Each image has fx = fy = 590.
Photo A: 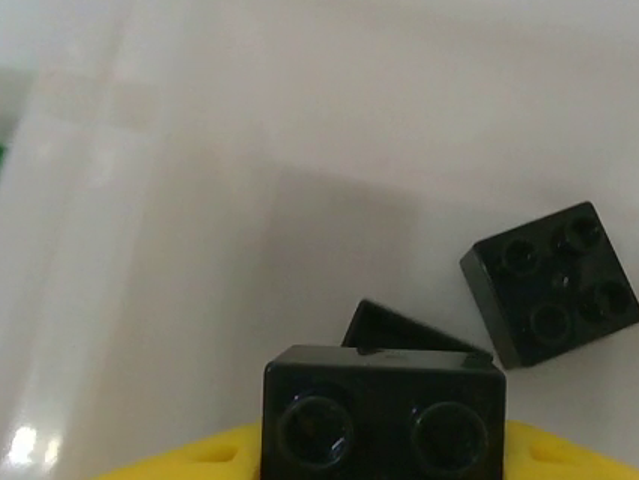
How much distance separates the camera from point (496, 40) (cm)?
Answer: 9.3
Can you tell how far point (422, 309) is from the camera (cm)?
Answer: 15.4
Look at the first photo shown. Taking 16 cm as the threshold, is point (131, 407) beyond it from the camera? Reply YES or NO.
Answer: NO
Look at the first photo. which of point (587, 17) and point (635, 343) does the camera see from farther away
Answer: point (635, 343)
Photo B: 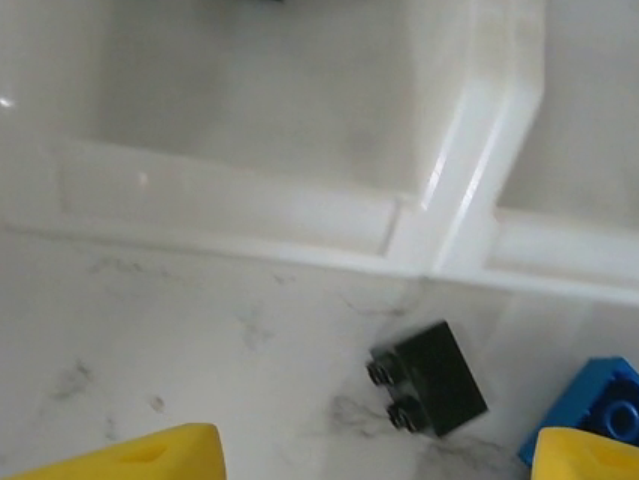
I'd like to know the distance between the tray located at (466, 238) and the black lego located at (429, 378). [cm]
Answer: 4.4
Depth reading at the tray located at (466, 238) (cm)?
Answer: 17.2
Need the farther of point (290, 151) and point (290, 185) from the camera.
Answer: point (290, 151)
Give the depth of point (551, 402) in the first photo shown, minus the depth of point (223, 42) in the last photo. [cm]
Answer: -7.3
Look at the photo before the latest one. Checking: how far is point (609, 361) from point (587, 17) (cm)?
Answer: 9.5
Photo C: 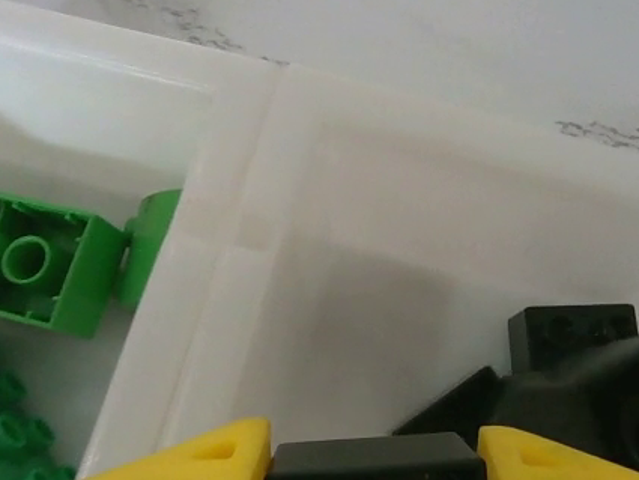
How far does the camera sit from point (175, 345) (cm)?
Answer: 10.1
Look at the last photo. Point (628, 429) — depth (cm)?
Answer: 12.4
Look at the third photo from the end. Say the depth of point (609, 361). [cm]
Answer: 14.6
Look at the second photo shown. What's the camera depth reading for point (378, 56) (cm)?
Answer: 22.5
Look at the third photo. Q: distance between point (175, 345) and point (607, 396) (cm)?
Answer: 9.6
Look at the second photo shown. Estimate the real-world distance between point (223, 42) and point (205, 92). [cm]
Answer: 2.0
